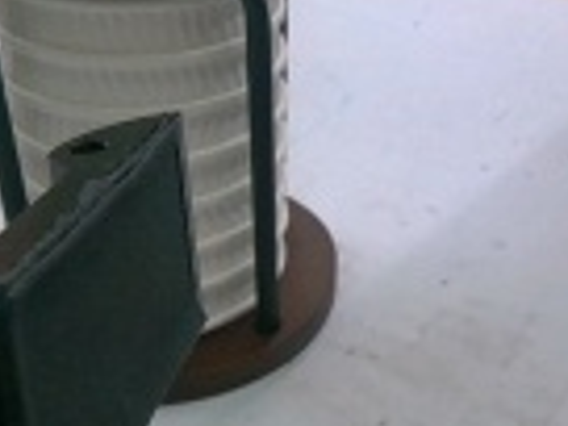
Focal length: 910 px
1. Next: the point at (457, 261) or the point at (2, 110), which is closer to the camera?
point at (2, 110)
2. Next: the point at (461, 407) or the point at (60, 43), which is closer to the camera?
point at (60, 43)
3. Next: the point at (256, 144) or the point at (336, 14), which is closer to the camera?
point at (256, 144)
4. Depth estimate for the point at (256, 135), please. Measure in m. No need to be exact.
0.24
5. how far away is the point at (256, 135) from the point at (336, 14)
Measure in m. No need to be exact.
0.30
6. Tell me the distance between the point at (461, 407) and the point at (256, 144). Measure in m. No need to be exact.
0.10
7. Estimate the distance that separates the point at (60, 43) and the point at (457, 261). Measure in m. No need to be exact.
0.16
